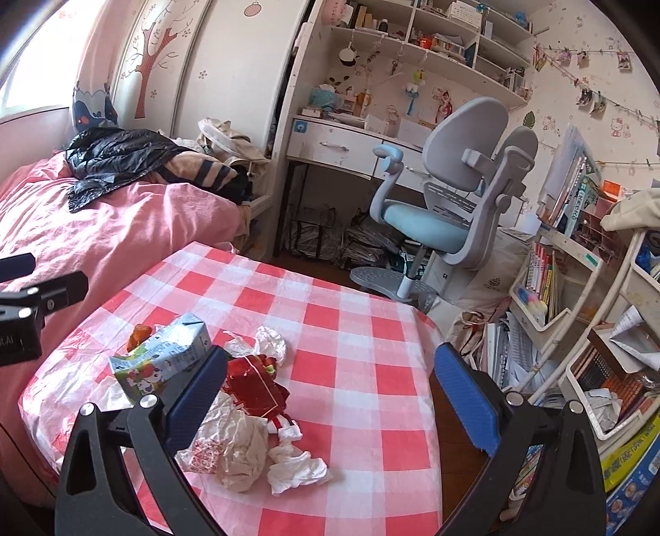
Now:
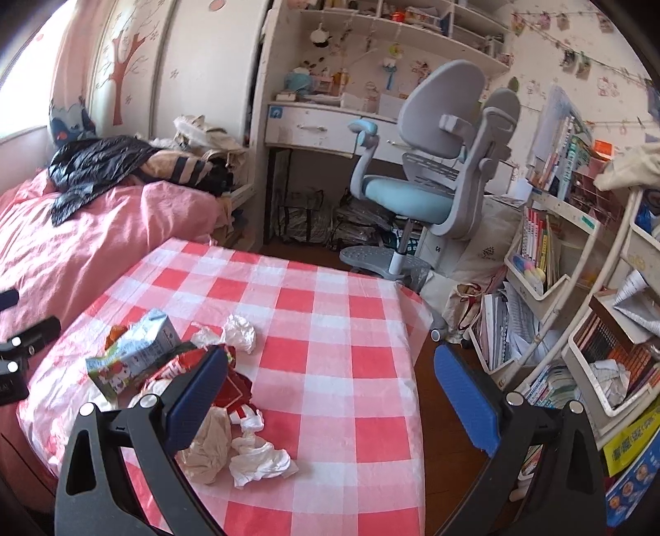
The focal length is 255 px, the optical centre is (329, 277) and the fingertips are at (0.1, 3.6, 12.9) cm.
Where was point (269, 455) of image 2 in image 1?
[306, 463]
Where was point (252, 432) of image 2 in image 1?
[289, 441]
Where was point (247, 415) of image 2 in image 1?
[284, 425]
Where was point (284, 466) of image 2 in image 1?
[320, 474]
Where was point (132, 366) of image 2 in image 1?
[163, 370]
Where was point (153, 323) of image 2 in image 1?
[188, 328]
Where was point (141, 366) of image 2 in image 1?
[172, 371]
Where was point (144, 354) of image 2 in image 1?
[178, 359]
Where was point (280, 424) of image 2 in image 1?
[313, 434]
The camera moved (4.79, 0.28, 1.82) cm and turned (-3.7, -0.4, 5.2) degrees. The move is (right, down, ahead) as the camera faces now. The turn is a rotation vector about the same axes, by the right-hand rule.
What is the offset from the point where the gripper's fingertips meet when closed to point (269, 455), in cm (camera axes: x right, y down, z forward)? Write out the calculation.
In image 1: (306, 463)
Lens distortion: too large to triangulate
Depth by eye: about 17.9 cm
Right of the camera: about -5.3 cm
Down from the camera: about 15.7 cm
Offset = (right, down, depth) - fingertips = (-5.3, 15.7, 17.9) - (0.1, 3.6, 12.9) = (-5.4, 12.1, 5.0) cm
Between the fingers? no
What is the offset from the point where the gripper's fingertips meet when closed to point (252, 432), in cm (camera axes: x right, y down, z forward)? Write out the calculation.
In image 1: (289, 441)
Lens distortion: too large to triangulate
Depth by eye: about 19.3 cm
Right of the camera: about -7.1 cm
Down from the camera: about 14.2 cm
Offset = (right, down, depth) - fingertips = (-7.1, 14.2, 19.3) - (0.1, 3.6, 12.9) = (-7.2, 10.6, 6.4) cm
Between the fingers? no
